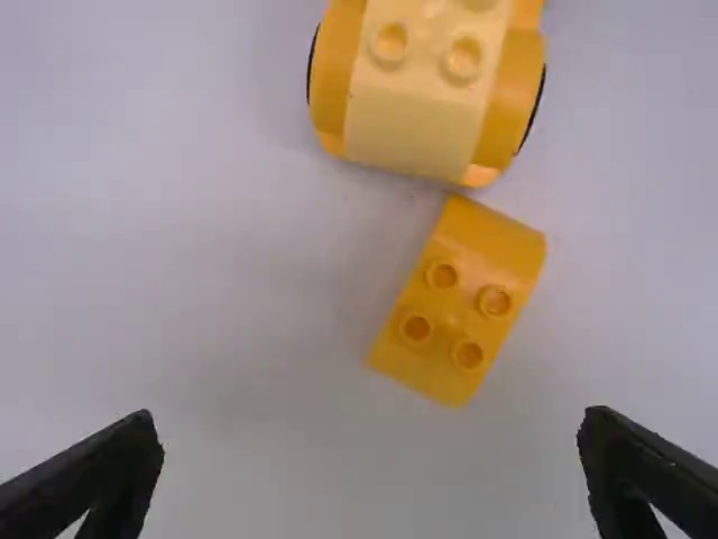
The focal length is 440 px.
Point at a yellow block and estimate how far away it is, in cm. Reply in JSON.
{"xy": [467, 291], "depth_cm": 12.1}
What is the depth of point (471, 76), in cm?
9.7
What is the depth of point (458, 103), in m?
0.100
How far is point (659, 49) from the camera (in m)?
0.130
